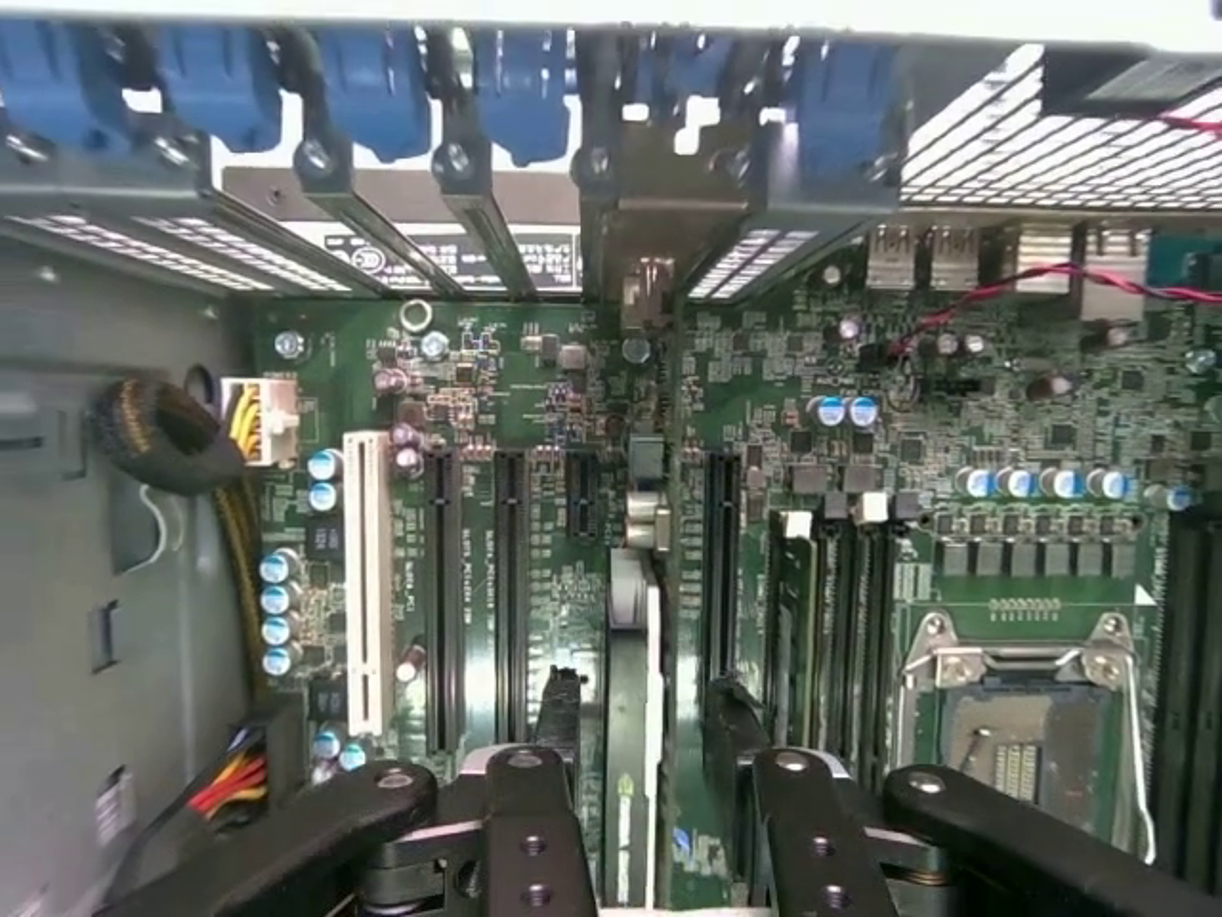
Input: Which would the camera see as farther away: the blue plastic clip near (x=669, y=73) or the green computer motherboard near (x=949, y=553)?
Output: The green computer motherboard
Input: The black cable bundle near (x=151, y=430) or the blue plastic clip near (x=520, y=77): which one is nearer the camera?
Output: The blue plastic clip
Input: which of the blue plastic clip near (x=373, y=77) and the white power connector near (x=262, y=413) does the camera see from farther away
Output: The white power connector
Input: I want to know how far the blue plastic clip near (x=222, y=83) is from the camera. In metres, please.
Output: Around 0.094m
